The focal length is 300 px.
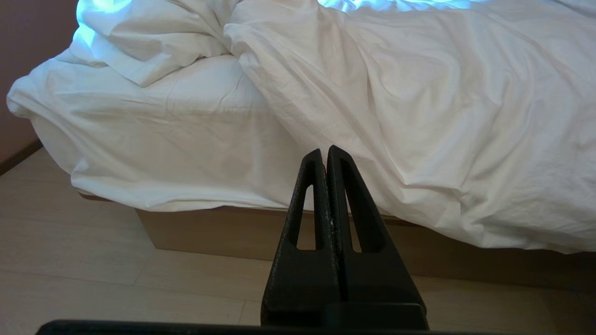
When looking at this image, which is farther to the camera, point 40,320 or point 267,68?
point 40,320

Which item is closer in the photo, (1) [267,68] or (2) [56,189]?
(1) [267,68]

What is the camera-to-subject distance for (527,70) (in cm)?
46.4

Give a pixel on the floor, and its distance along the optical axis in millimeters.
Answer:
(92,269), 912 millimeters

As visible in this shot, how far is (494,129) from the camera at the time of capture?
1.440ft

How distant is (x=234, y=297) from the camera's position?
2.700 ft

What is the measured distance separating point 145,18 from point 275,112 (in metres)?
0.363

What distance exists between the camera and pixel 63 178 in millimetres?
1195

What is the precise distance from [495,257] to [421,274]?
188 millimetres

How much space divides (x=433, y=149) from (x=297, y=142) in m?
0.194

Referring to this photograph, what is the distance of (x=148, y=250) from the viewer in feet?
3.107

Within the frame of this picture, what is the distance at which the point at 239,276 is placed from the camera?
0.864 meters

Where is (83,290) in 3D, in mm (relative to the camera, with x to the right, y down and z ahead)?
(-621, 345, 868)

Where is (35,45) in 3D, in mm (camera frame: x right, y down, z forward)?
(-1243, -600, 1423)

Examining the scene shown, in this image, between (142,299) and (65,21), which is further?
(65,21)

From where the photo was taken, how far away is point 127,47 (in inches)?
23.69

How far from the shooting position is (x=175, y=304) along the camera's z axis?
0.821 meters

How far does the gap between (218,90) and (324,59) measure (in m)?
0.226
